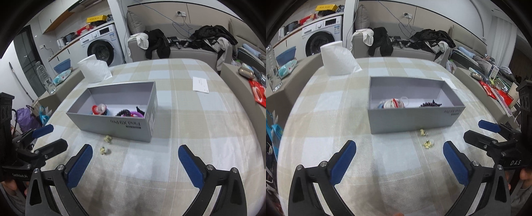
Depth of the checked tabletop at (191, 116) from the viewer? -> The depth is 0.190 metres.
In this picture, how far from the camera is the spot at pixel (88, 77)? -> Somewhere near 0.418 metres.
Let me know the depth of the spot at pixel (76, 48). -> About 1.239 metres.
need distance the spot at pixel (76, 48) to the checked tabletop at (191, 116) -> Around 1.904 metres, point to point.
